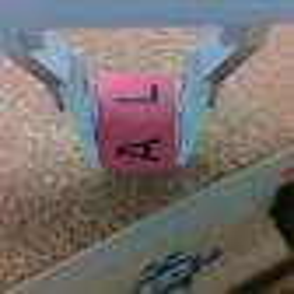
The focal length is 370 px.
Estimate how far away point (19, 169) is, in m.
0.207
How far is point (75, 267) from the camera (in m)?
0.183
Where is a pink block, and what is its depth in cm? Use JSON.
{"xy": [138, 113], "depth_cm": 17.2}
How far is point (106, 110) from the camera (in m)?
0.173
